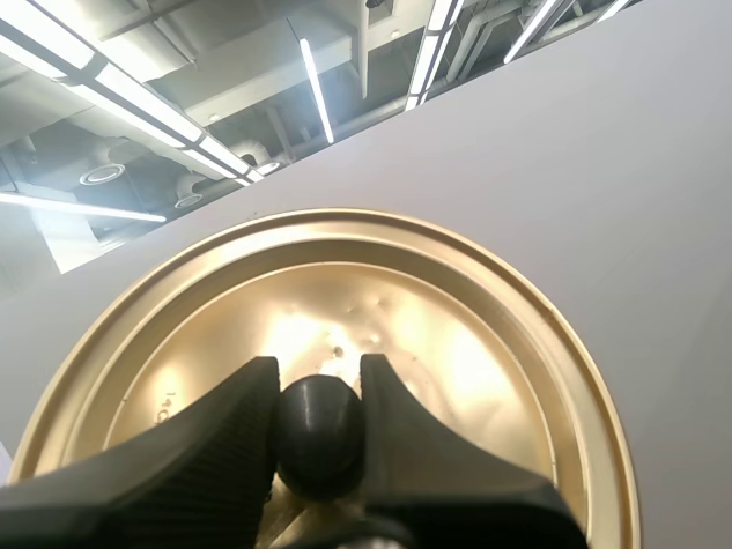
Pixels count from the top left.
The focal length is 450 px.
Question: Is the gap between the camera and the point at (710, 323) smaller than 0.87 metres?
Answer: yes

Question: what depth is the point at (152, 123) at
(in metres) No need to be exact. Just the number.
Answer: 2.81

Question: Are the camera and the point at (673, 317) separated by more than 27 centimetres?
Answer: yes

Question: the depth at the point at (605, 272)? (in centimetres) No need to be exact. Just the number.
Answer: 57

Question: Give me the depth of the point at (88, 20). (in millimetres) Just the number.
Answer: 1942

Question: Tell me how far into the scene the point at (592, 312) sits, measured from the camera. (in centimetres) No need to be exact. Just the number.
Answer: 57

